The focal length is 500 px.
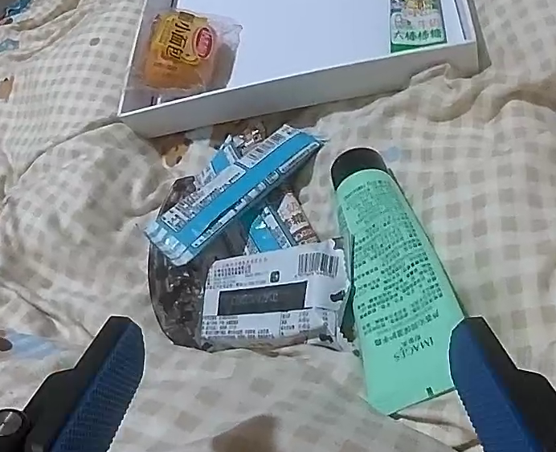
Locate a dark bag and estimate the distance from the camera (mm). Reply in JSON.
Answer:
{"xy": [175, 283], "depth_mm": 274}

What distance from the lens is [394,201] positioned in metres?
0.23

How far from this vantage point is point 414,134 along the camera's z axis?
272 mm

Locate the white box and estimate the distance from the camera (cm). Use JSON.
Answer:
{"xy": [291, 105], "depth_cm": 31.7}

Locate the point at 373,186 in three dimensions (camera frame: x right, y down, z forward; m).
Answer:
(0.047, -0.019, 0.242)

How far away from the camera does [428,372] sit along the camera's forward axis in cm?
18.5

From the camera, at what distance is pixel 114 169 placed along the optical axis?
1.066 ft

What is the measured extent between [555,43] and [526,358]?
0.609 feet

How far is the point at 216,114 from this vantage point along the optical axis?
12.94 inches

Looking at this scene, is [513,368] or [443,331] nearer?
[513,368]

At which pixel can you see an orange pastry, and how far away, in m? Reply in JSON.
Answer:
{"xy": [183, 47], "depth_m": 0.336}

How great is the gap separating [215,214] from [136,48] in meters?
0.17

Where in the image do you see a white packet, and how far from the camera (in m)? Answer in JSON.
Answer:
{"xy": [270, 298], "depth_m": 0.238}

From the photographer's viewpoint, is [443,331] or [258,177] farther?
[258,177]

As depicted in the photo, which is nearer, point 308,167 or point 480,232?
point 480,232

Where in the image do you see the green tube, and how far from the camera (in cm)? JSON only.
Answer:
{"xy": [391, 283], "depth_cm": 21.4}

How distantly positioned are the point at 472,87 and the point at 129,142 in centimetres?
23.2

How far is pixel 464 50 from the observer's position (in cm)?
27.1

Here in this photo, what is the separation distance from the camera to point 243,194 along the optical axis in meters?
0.28

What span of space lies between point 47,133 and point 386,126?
0.25m

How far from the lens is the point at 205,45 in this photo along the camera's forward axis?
0.34 m

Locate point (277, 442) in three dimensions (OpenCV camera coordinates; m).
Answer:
(0.000, 0.068, 0.144)
